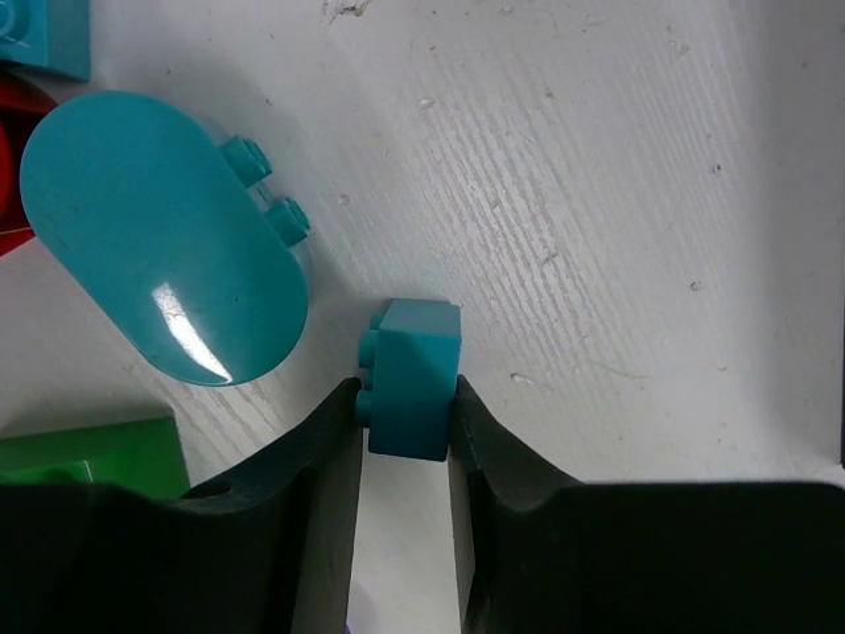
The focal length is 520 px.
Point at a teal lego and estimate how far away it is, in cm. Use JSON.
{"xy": [409, 353], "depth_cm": 12.1}
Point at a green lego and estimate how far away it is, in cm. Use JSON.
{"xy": [136, 456], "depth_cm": 13.5}
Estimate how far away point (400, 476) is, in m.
0.16
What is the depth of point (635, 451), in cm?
17.7
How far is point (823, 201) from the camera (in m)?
0.16
